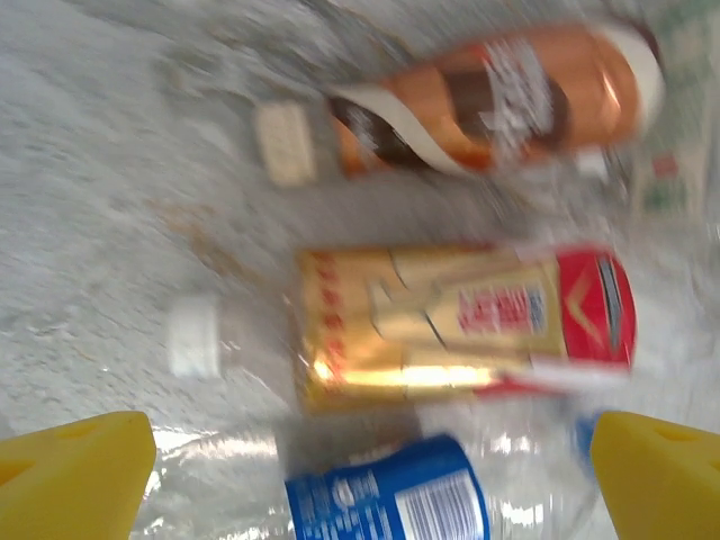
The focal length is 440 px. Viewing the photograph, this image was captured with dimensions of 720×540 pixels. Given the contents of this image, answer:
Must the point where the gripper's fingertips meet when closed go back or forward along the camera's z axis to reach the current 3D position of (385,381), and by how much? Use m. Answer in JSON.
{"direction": "forward", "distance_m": 0.060}

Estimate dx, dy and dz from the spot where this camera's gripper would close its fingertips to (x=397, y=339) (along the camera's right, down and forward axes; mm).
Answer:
(10, -11, 60)

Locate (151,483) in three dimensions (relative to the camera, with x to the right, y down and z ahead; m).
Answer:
(-0.094, 0.093, 0.192)

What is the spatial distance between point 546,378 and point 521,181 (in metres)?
0.111

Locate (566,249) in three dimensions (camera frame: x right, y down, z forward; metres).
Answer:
(0.084, -0.009, 0.183)

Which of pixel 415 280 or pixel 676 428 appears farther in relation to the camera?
pixel 415 280

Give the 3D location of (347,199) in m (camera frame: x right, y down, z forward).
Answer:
(-0.009, -0.033, 0.208)

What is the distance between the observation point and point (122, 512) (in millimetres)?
83

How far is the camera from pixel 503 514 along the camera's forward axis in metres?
0.247

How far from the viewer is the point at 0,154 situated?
0.168 meters

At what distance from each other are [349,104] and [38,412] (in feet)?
0.579

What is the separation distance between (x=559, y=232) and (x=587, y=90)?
3.55 inches

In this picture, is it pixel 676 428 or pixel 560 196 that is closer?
pixel 676 428

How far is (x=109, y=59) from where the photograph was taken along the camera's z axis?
17.6 centimetres

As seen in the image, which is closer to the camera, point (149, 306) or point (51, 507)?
point (51, 507)

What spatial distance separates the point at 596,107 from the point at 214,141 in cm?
15.8

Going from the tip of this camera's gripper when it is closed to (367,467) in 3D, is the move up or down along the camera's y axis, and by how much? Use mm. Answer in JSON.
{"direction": "down", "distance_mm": 49}

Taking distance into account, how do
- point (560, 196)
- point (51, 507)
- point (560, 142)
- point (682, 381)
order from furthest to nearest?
point (682, 381), point (560, 196), point (560, 142), point (51, 507)

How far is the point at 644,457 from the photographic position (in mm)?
77

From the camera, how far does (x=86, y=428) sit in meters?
0.081

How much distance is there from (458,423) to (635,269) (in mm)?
141

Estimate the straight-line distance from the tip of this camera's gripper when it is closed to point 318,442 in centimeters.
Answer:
13.2

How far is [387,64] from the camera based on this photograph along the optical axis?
0.209 meters

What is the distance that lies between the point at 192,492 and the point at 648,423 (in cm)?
19.0

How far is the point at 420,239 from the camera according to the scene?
220mm

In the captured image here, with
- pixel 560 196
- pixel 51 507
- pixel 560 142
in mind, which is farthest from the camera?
pixel 560 196

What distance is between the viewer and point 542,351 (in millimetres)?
168
